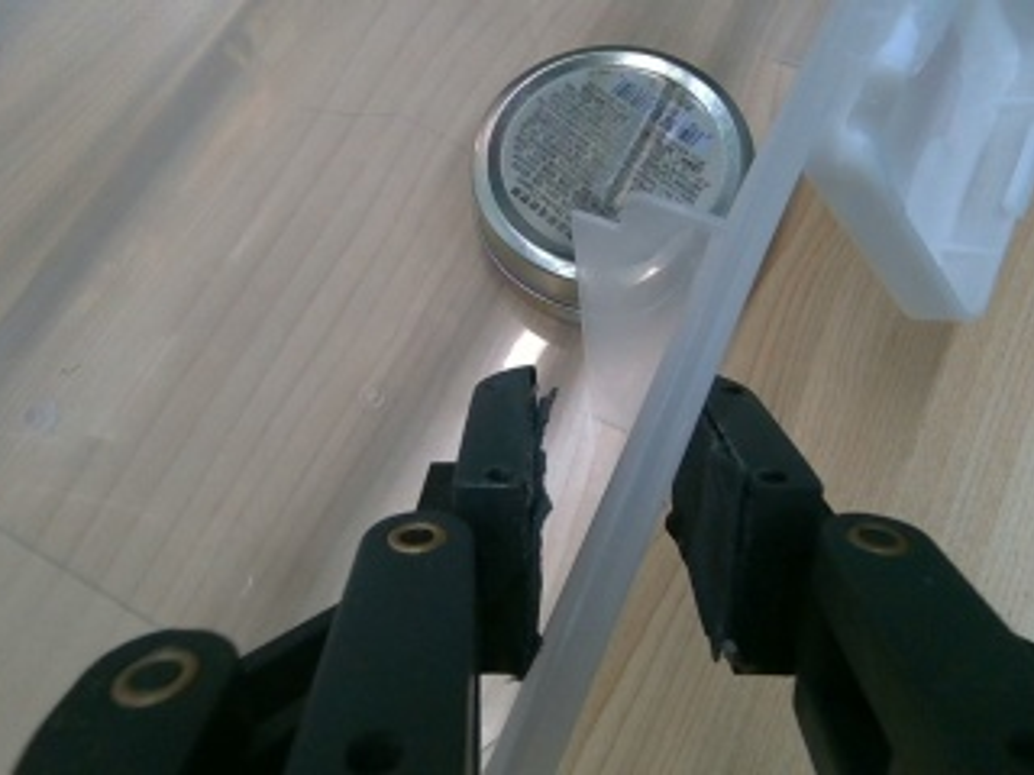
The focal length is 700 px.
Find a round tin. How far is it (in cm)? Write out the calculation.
Position in the image: (609, 124)
Endpoints: (487, 239), (712, 82)
Size in the image = sqrt((712 - 487)^2 + (239 - 82)^2) = 274 px
Physical size: about 6.8 cm
Depth = focal length * physical size / size in the image = 700 * 6.8 / 274 = 17.4 cm
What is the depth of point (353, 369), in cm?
18.3
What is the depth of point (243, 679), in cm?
6.0
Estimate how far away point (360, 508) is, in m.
0.171
